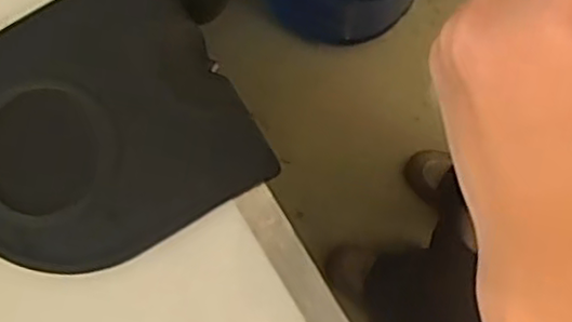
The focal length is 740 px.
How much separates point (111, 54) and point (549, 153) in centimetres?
23.6

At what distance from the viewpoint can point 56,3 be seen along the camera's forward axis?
1.161 ft

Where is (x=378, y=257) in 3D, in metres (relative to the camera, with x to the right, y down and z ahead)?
(0.139, 0.145, 1.108)

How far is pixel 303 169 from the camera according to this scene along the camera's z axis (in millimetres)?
1146

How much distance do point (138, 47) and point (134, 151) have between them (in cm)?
5.1

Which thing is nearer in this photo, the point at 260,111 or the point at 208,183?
the point at 208,183

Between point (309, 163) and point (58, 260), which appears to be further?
point (309, 163)

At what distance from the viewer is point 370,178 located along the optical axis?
3.774 ft

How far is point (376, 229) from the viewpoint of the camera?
112.7 centimetres

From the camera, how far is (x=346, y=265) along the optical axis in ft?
3.604

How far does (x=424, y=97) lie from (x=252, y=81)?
279 millimetres

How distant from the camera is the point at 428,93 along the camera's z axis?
3.913ft

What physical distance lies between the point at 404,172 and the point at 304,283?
829 millimetres

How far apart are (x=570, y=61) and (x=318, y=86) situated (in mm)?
1018

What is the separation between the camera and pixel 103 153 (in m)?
0.347

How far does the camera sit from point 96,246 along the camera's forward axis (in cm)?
34.1

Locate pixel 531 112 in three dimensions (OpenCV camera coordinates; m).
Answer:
(0.056, -0.011, 0.168)

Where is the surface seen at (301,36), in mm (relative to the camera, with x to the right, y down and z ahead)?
(24, -199, 1174)

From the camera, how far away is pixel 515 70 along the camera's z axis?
0.542 ft

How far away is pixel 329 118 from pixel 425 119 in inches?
6.03

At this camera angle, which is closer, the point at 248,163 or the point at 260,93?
the point at 248,163
